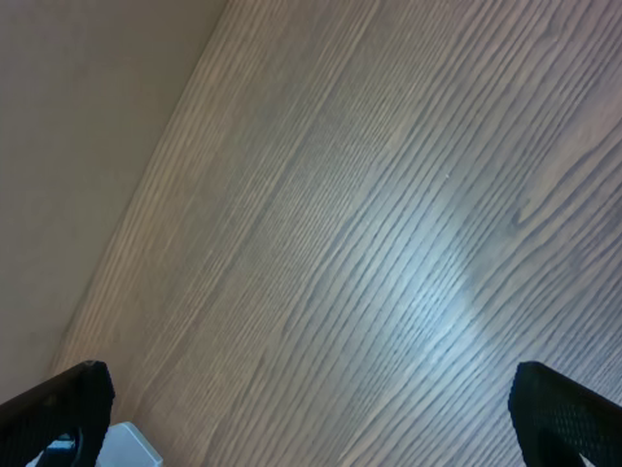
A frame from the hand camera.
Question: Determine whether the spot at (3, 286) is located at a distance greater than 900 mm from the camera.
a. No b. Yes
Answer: a

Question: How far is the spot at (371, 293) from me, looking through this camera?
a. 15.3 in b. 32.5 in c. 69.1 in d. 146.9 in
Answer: a

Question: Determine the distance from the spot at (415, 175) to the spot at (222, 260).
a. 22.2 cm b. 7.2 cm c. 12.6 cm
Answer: a

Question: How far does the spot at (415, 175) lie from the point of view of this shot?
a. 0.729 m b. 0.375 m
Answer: b

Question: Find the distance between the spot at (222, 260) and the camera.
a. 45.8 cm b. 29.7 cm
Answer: a

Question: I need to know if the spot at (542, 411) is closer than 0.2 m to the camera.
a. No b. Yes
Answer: b

